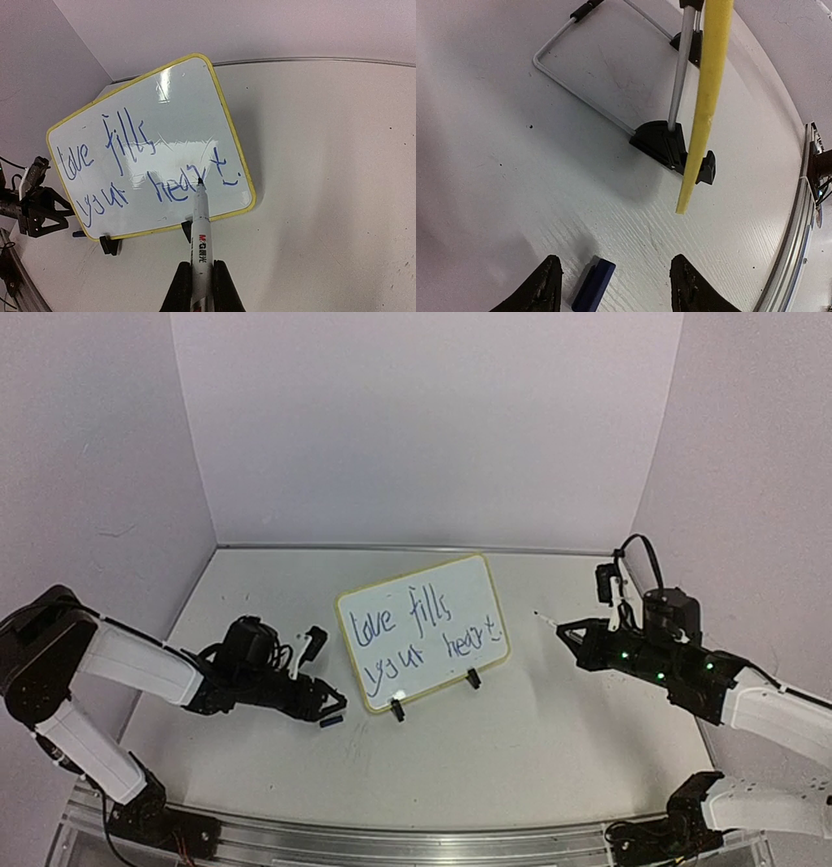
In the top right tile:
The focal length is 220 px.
Query: is the dark blue marker cap at [592, 285] nearer to camera compared to the point at [784, 25]
(Y/N)
Result: Y
Query: distance from the point at [598, 134] to the dark blue marker cap at [592, 285]? (in millimeters)
Result: 102 mm
Query: distance from camera to the point at [781, 42]? (in millimeters)
Result: 474 mm
Query: Tell me the distance from the viewpoint to the point at [457, 276]. (in millimeters)
Result: 88 mm
